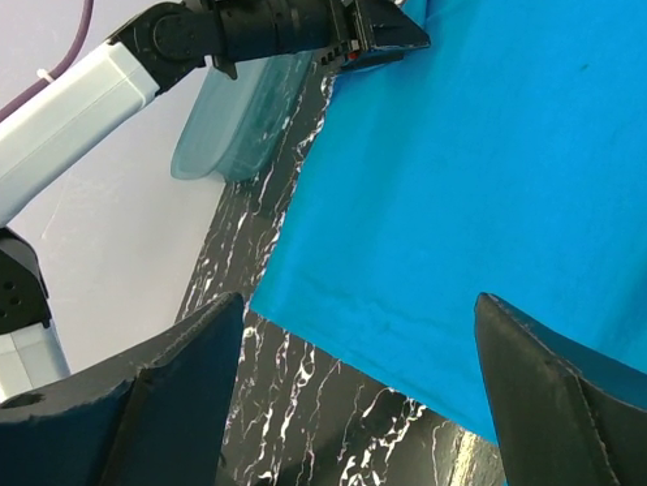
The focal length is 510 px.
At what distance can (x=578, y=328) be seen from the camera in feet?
1.015

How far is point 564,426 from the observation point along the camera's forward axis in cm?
8.1

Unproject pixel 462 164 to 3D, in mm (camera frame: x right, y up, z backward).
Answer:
(124, 70, -445)

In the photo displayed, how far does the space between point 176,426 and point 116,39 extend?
0.406 metres

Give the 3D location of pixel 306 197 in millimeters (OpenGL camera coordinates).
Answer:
(-20, 57, -642)

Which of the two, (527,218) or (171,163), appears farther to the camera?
(171,163)

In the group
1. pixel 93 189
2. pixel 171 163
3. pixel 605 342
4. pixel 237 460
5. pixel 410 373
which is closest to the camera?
pixel 605 342

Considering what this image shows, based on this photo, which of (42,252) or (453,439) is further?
(42,252)

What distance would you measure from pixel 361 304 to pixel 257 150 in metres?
0.390

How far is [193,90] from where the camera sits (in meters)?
0.896

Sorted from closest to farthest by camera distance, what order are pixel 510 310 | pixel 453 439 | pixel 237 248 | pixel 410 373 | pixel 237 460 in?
pixel 510 310 < pixel 453 439 < pixel 410 373 < pixel 237 460 < pixel 237 248

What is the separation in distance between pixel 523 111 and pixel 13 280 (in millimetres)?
442

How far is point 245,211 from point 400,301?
1.287 feet

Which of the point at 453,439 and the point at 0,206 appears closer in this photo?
the point at 453,439

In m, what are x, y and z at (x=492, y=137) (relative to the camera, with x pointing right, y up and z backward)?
(0.146, 0.091, -0.428)

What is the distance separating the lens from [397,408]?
0.411 metres

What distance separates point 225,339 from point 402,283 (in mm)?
333

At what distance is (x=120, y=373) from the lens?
0.299 ft

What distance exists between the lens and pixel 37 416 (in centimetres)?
6.6

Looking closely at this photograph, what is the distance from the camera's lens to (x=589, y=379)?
8.0cm

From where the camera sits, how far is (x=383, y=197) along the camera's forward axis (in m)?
0.518

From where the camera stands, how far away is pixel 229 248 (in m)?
0.774

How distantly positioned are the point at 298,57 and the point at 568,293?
2.056 feet
